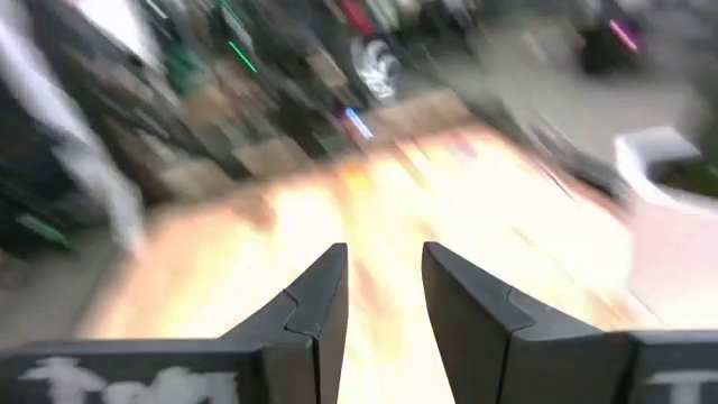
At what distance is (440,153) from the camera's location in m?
0.62

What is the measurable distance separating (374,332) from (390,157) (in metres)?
0.35

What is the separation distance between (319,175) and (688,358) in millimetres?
615

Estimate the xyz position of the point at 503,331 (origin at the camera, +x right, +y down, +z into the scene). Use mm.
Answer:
(25, 23, 63)

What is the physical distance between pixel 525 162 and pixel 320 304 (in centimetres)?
54.9

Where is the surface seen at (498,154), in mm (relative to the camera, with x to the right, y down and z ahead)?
(225, -74, 579)

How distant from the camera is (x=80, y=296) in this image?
1.657ft

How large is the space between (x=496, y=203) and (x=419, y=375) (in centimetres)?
25.9

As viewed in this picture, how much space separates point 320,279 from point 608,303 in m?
0.36

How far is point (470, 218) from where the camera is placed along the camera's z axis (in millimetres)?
472

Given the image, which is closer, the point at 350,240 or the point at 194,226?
the point at 350,240

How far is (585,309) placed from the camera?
0.34 meters

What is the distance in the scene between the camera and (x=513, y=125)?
64.4 centimetres

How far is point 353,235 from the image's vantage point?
491 millimetres

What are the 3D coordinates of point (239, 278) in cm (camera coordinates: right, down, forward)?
(-15.1, 10.0, 46.5)

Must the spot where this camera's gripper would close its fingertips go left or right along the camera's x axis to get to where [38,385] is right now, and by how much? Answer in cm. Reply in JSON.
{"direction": "left", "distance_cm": 4.3}

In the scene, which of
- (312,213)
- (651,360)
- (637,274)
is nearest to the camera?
(651,360)

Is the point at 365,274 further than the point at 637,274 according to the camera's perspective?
Yes

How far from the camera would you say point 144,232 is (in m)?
0.60

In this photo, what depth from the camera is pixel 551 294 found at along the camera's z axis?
0.36 meters

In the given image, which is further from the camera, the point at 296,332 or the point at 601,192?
the point at 601,192

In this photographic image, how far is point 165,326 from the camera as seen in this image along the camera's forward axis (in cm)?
42.4

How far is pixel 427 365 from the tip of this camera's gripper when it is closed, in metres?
0.26

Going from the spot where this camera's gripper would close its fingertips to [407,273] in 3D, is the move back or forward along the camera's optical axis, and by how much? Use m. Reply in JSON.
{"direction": "forward", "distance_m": 0.309}

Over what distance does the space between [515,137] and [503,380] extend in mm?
613

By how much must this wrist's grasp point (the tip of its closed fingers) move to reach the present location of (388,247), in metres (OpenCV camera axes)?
(0.029, 0.040, 0.350)

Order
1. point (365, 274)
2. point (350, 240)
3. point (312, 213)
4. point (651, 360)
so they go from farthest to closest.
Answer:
point (312, 213), point (350, 240), point (365, 274), point (651, 360)
